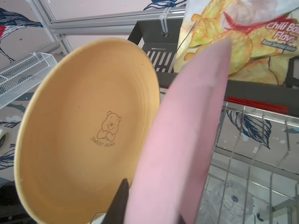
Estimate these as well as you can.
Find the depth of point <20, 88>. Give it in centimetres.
40 centimetres
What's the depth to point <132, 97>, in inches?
8 inches
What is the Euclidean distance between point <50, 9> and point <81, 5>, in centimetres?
16 centimetres
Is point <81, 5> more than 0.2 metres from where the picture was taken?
yes
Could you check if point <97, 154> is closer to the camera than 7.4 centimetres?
no
